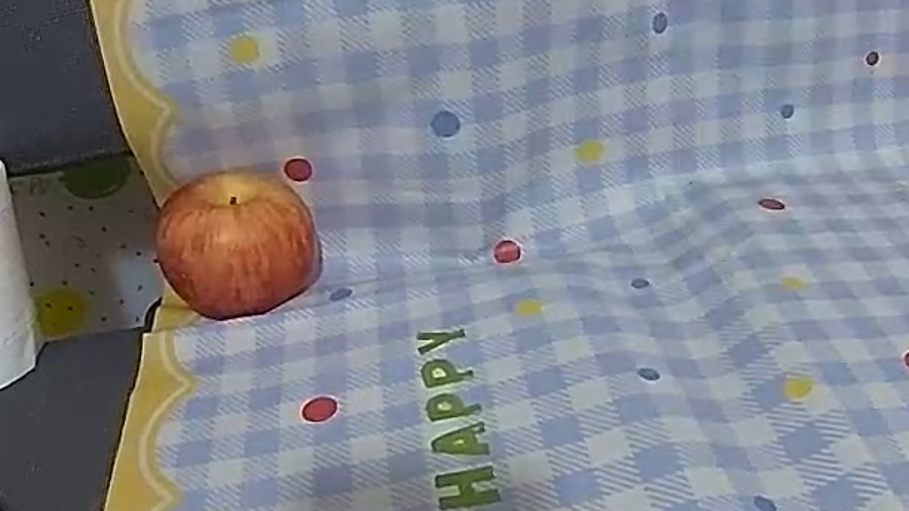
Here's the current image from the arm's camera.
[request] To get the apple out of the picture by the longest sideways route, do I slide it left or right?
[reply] right
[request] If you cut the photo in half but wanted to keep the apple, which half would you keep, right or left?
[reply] left
